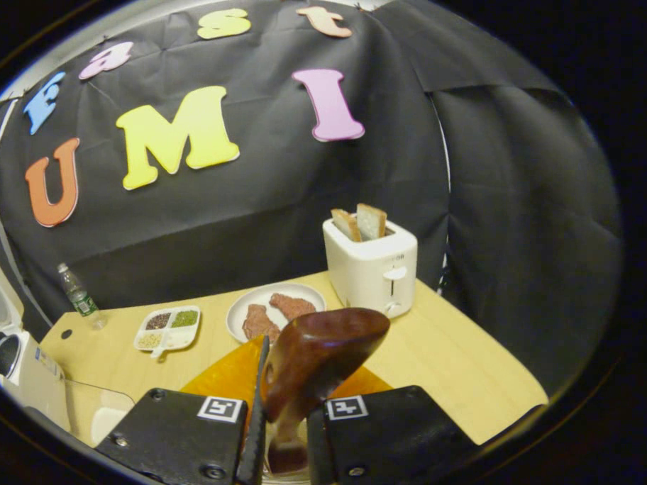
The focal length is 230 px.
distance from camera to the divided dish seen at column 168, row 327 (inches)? 15.2 in
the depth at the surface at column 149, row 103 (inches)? 16.3 in
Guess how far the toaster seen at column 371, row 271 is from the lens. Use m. 0.338 m
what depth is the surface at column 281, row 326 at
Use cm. 40.3 cm
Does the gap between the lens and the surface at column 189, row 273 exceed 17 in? yes
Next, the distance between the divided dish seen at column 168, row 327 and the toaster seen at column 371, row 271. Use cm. 44.3 cm
